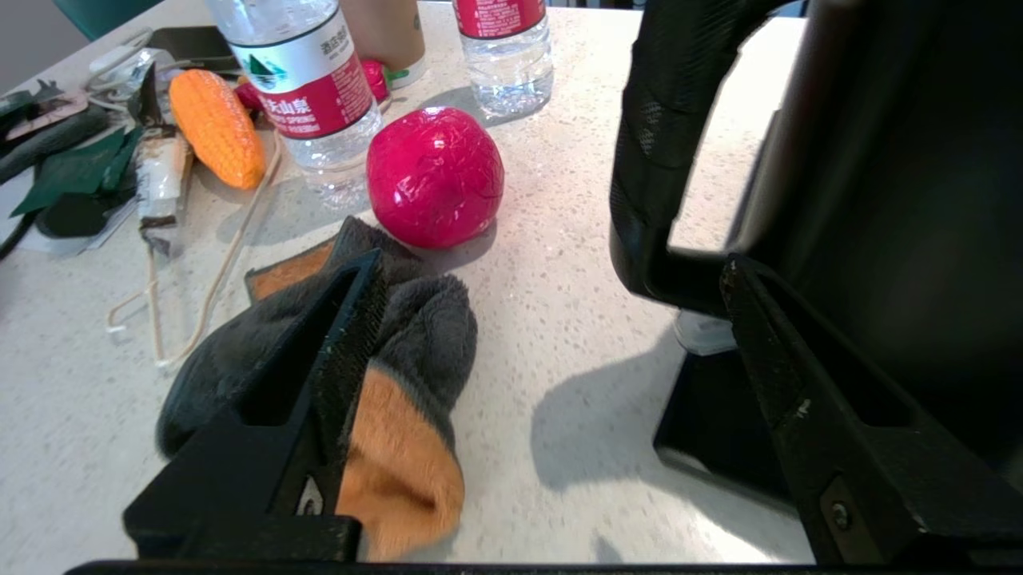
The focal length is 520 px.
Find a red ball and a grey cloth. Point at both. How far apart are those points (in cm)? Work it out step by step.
Red ball: at (435, 168), depth ≈ 26.8 cm
Grey cloth: at (424, 354), depth ≈ 24.4 cm
Gap across the image ≈ 9.3 cm
Depth gap = 26.8 - 24.4 = 2.4 cm
Distance = sqrt(gap across the image^2 + depth gap^2) = sqrt(9.3^2 + 2.4^2) = 9.6 cm
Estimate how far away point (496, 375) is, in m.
0.26
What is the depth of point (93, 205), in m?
0.37
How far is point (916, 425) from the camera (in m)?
0.08
